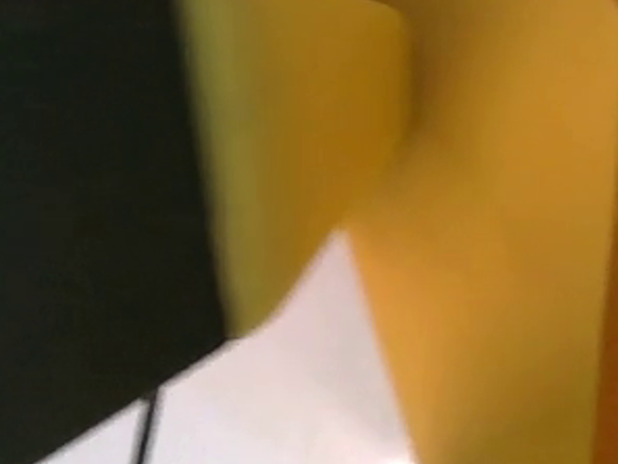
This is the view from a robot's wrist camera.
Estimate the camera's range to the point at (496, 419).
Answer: About 0.102m.
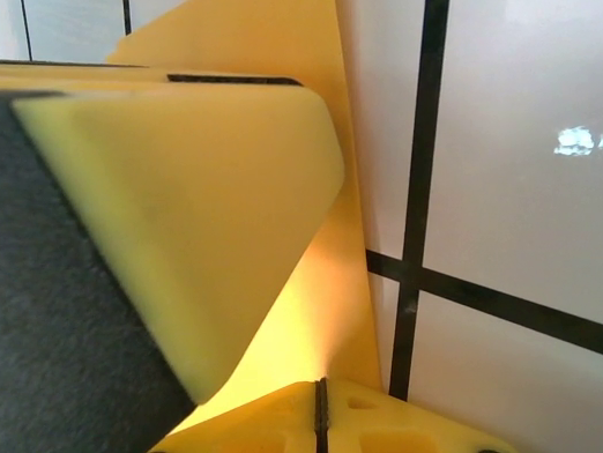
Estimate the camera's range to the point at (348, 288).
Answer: About 0.085m.
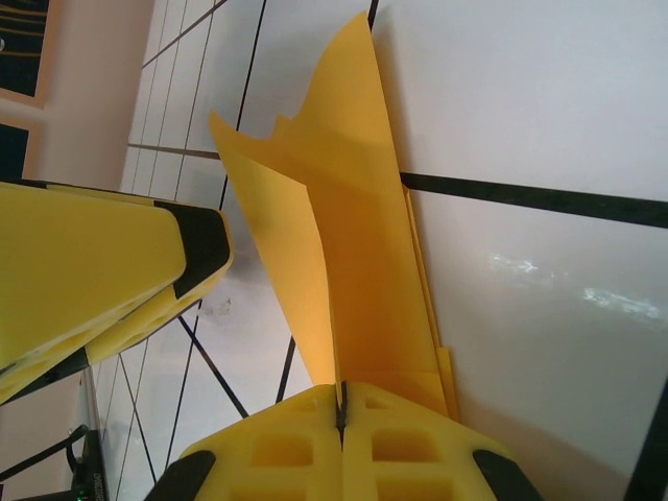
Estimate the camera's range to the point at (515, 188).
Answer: About 0.081m.
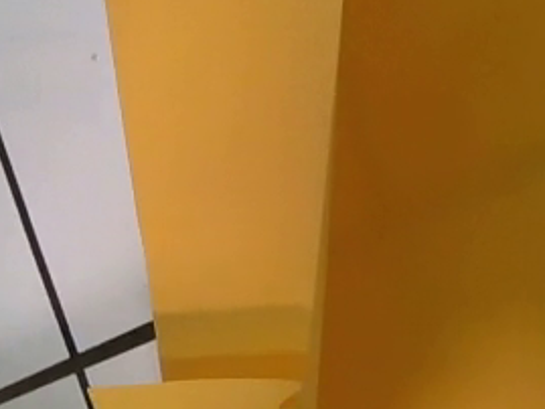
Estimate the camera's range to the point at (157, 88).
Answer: About 0.157m.
